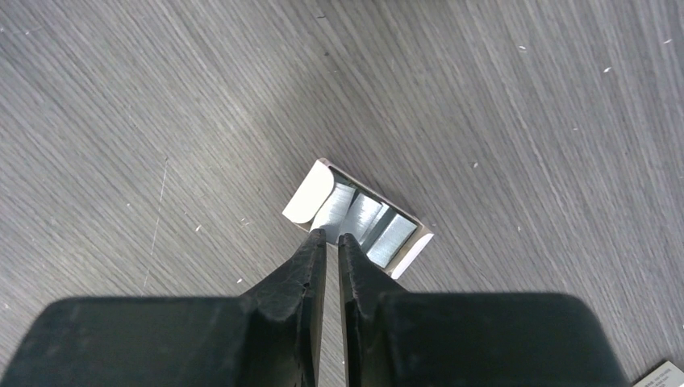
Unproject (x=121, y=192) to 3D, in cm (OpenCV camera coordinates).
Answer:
(-9.9, -0.3, 15.9)

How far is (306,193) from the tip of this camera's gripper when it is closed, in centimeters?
2.3

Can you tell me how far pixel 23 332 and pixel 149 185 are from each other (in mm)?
111

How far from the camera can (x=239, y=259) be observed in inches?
6.88

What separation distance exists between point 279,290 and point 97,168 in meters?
0.12

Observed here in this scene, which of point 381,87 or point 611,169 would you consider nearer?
point 381,87

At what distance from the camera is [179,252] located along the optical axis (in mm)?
171

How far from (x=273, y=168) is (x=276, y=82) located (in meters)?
0.04

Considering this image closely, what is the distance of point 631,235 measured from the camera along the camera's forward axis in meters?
0.19

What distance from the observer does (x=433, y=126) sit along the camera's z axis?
0.16 metres

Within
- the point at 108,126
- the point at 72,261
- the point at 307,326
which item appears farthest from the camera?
the point at 72,261

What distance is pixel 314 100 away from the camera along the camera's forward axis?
15.1 centimetres

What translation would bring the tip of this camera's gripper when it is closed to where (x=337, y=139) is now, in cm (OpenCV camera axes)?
(0.3, -4.5, 0.8)

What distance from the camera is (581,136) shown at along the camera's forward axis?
16.5 centimetres

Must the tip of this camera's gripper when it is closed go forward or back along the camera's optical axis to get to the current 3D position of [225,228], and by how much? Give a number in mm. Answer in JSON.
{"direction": "forward", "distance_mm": 19}

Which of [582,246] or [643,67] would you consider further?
[582,246]

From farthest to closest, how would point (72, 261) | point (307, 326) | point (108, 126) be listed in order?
point (72, 261) > point (108, 126) > point (307, 326)

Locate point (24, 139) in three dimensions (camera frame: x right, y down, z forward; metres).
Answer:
(-0.134, -0.025, 0.148)

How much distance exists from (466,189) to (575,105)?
6.2 cm

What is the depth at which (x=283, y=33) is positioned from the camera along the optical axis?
5.57 inches

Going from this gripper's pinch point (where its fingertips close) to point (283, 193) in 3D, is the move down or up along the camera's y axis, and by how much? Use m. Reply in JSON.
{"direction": "up", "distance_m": 0.020}

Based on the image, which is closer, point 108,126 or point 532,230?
point 108,126

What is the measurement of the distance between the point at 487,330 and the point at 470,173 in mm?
147

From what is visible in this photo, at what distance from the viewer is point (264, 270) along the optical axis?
0.584 feet

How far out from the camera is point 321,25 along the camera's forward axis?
0.14m

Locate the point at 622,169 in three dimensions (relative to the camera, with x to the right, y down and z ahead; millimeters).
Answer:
(143, -14, 173)

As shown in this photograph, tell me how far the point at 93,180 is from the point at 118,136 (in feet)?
0.08
